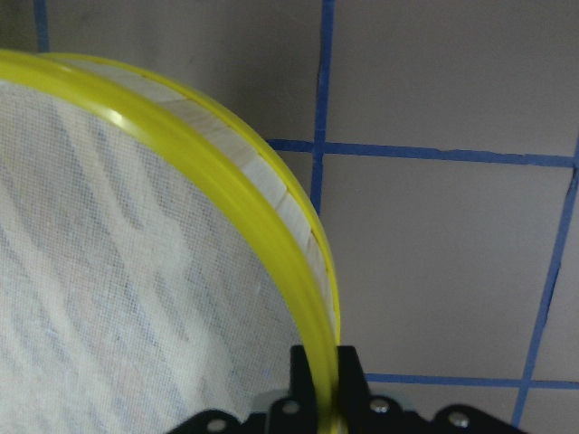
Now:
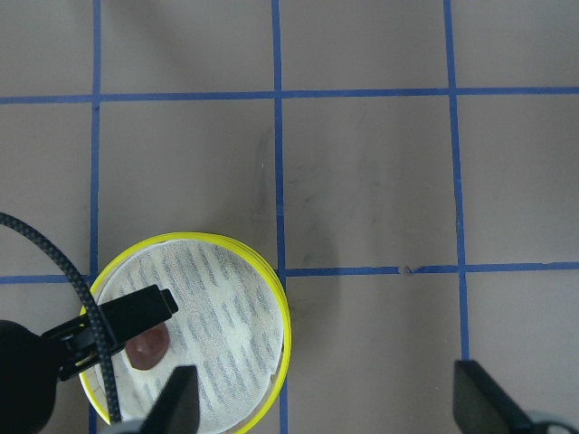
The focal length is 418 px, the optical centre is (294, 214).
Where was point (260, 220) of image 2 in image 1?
[12, 46]
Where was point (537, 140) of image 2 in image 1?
out of view
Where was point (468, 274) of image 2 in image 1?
[327, 156]
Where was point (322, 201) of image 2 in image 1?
[108, 21]
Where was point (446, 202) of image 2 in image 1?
[306, 39]
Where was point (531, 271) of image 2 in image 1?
[420, 159]
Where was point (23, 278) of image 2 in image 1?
out of view
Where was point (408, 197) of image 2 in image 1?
[246, 26]
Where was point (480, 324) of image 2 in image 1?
[336, 225]
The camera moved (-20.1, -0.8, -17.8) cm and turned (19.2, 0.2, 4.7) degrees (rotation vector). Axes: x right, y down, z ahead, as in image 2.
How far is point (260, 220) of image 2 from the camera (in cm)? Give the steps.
Same point in image 1: (12, 46)
Lens distortion: small
Corrected for the turn = (12, 46) rotated by (-19.2, -0.2, -4.7) degrees = (21, 216)
Shift in x = 21 - 260 = -239 px
Pixels from centre = 21 - 294 = -273 px
Depth = (focal length * move right - pixels from centre * move ahead) / shift = (418 * (-20.1) - (-273) * (-17.8)) / (-239) = (-8401.8 - 4859.4) / (-239) = -13261.2 / (-239) = 55.5 cm
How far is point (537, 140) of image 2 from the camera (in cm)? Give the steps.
Same point in image 1: out of view, so can't triangulate
Estimated depth ≈ 56.5 cm
